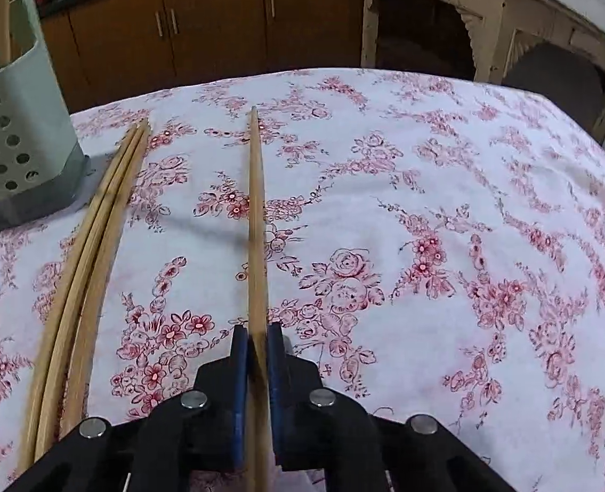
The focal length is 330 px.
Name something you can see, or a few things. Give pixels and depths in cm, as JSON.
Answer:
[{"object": "single chopstick", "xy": [257, 203], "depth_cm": 17.8}]

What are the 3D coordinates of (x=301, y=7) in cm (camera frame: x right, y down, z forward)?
(3.0, -93.8, 105.5)

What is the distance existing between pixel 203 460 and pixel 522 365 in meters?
0.143

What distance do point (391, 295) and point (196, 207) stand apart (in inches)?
4.49

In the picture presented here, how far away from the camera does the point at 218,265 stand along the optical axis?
153 millimetres

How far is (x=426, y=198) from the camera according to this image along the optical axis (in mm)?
192

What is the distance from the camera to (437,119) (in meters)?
0.265

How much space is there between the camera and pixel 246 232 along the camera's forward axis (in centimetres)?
16.7

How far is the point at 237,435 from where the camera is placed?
6.8cm

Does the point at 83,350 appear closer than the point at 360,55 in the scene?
Yes

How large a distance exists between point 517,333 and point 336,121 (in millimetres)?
196

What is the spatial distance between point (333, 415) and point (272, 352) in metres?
0.034

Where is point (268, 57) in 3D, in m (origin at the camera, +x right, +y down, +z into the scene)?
(-0.119, -0.778, 1.201)

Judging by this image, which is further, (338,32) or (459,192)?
(338,32)

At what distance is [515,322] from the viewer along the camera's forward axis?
138 millimetres

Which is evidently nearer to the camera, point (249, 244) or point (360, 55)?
point (249, 244)

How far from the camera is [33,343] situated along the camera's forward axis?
0.115 m

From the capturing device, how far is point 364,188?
194 mm
